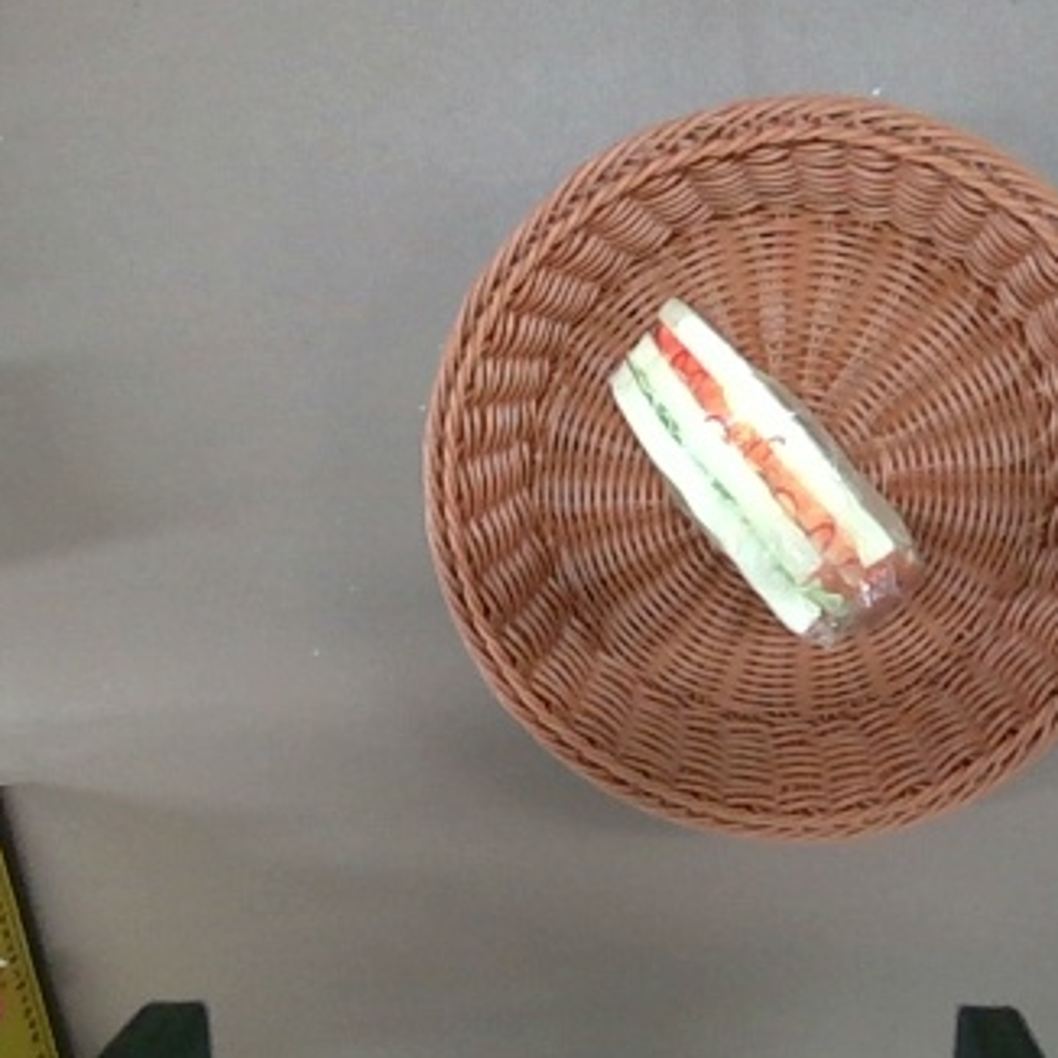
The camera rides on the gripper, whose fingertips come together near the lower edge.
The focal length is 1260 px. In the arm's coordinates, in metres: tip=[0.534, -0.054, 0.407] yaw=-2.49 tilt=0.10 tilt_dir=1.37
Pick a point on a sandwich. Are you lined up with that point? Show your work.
Sandwich: pixel (751, 472)
Spot straight below the gripper: (721, 530)
Gap right in the picture ≈ 0.014 m
Gap up in the picture ≈ 0.037 m
Picture right, in the arm's axes = (cos(yaw), sin(yaw)) = (cos(-2.49), sin(-2.49)) = (-0.795, -0.606)
Picture up, in the arm's axes = (-sin(yaw), cos(yaw)) = (0.606, -0.795)
Move = gap right × picture right + gap up × picture up = 0.014 × (-0.795, -0.606) + 0.037 × (0.606, -0.795) = (0.011, -0.038) m
Target = tip + move = (0.534, -0.054) + (0.011, -0.038) = (0.545, -0.092) m
Distance to move = √(0.011² + (-0.038)²) = 0.040 m
Lined up (within 0.02 m)? 0.040 ≥ 0.02, so no
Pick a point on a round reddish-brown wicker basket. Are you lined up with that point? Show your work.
Round reddish-brown wicker basket: pixel (501, 478)
Spot straight below the gripper: (721, 530)
Gap right in the picture ≈ -0.090 m
Gap up in the picture ≈ 0.027 m
Picture right, in the arm's axes = (cos(yaw), sin(yaw)) = (cos(-2.49), sin(-2.49)) = (-0.795, -0.606)
Picture up, in the arm's axes = (-sin(yaw), cos(yaw)) = (0.606, -0.795)
Move = gap right × picture right + gap up × picture up = -0.090 × (-0.795, -0.606) + 0.027 × (0.606, -0.795) = (0.088, 0.033) m
Target = tip + move = (0.534, -0.054) + (0.088, 0.033) = (0.622, -0.021) m
Distance to move = √(0.088² + 0.033²) = 0.094 m
Lined up (within 0.02 m)? 0.094 ≥ 0.02, so no
